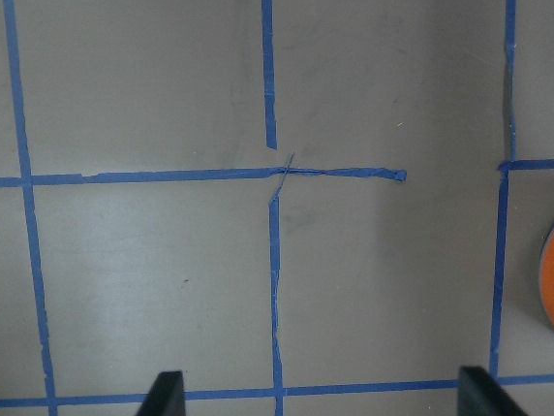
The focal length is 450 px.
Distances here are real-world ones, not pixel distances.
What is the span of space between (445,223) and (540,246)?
109 mm

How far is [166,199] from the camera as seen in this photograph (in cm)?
45.8

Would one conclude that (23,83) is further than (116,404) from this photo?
No

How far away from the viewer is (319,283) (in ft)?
1.56

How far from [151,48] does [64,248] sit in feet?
0.72

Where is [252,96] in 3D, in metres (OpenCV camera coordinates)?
(-0.024, -0.110, 0.445)

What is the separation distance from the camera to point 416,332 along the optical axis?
485 mm

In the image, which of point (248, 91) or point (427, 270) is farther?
point (427, 270)

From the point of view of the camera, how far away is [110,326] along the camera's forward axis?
0.48 meters

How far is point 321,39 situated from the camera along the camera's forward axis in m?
0.44

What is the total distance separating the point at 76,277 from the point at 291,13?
342 mm

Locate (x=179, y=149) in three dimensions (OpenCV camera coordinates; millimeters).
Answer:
(-97, -58, 451)

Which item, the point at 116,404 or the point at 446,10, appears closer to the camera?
the point at 446,10

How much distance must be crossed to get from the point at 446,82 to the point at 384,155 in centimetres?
9.4

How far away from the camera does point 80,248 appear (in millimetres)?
463

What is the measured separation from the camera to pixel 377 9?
436 mm

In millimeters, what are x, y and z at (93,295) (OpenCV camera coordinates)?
(-191, 91, 470)

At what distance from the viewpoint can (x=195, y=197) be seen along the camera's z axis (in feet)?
1.50

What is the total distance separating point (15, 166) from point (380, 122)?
36.5 cm

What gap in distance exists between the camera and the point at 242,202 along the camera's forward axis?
0.46 m

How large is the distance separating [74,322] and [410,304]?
35.7 cm
